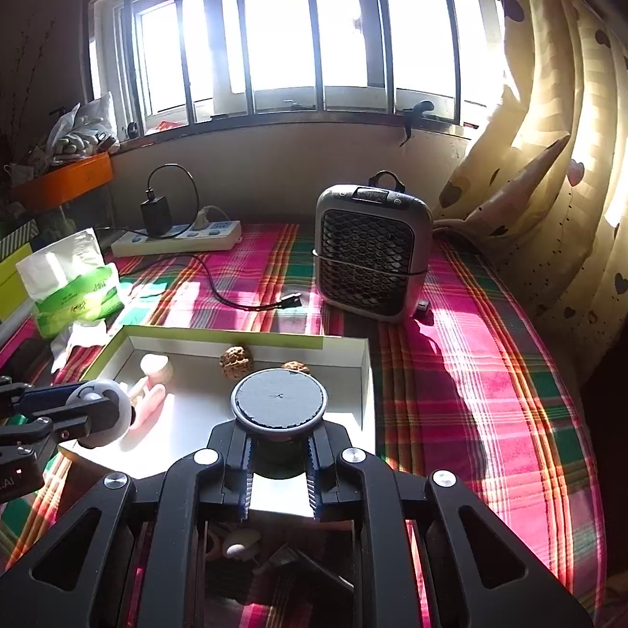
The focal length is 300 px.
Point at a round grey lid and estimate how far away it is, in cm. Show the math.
Position in the image: (283, 402)
Edges: (232, 395), (325, 408)
Apparent size = √((325 - 232)² + (408 - 395)²) = 94 px
True size ≈ 3.3 cm
Depth = focal length · true size / apparent size = 300 · 3.3 / 94 = 10.5 cm
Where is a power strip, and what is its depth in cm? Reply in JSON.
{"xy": [219, 236], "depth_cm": 46.7}
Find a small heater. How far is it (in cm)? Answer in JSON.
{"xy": [372, 234], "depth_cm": 25.2}
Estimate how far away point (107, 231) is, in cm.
63.8
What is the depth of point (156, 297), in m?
0.38
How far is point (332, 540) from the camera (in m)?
0.15
